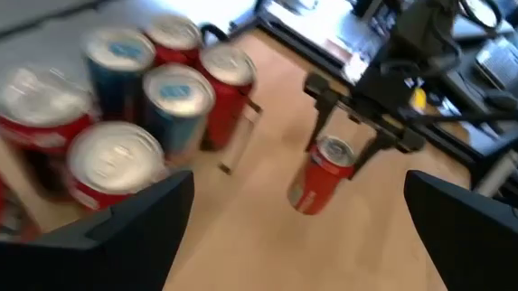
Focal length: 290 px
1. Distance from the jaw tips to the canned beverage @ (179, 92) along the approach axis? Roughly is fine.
Depth-wise, along the approach, the canned beverage @ (179, 92) lies in front of the fingers by 13 centimeters.
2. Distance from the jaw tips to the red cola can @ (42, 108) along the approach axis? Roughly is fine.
Depth-wise, along the approach, the red cola can @ (42, 108) lies in front of the fingers by 9 centimeters.
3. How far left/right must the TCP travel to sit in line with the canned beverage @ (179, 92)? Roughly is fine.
Taken left-right from the claw, the canned beverage @ (179, 92) is located 8 centimeters left.
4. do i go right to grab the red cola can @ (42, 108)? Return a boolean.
false
